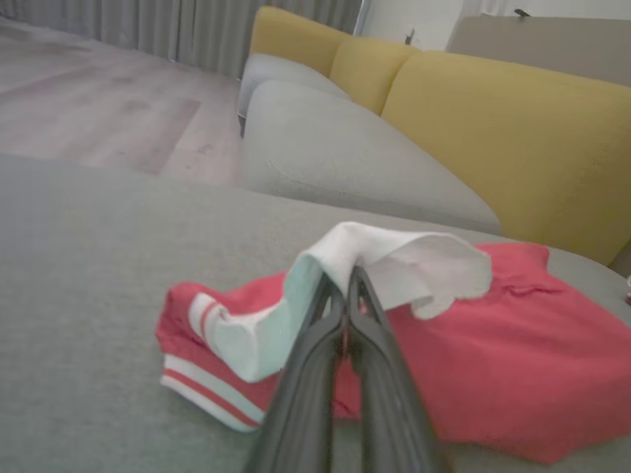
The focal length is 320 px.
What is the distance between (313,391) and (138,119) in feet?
5.795

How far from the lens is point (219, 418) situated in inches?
5.50

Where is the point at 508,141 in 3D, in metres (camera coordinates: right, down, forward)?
(0.485, -0.241, 0.774)

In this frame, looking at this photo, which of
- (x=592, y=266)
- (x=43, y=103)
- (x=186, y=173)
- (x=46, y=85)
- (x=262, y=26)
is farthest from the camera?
(x=262, y=26)

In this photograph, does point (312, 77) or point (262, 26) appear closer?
point (312, 77)

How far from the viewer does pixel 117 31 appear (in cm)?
293.3

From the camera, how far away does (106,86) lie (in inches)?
71.78

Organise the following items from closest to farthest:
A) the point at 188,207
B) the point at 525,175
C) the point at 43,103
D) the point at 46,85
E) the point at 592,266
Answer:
the point at 188,207 < the point at 592,266 < the point at 525,175 < the point at 43,103 < the point at 46,85

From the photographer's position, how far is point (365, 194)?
0.576m

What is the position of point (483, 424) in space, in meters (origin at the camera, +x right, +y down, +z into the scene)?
(0.081, 0.092, 0.144)

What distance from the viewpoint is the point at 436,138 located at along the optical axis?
3.539ft

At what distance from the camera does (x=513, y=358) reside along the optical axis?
16.6 centimetres

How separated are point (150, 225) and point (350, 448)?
0.210 meters

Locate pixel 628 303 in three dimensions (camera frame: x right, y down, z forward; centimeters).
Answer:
(41.8, 8.9, 38.0)

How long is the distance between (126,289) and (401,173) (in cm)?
57.5

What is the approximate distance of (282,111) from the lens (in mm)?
882

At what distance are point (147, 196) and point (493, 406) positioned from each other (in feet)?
0.989

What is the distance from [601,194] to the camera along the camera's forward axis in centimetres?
60.3

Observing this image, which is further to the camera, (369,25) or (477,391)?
(369,25)

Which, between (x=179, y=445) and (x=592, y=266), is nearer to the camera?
(x=179, y=445)

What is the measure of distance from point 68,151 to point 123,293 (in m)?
1.196

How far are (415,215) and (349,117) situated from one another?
0.519 m

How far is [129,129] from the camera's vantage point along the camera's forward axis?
140.8 cm
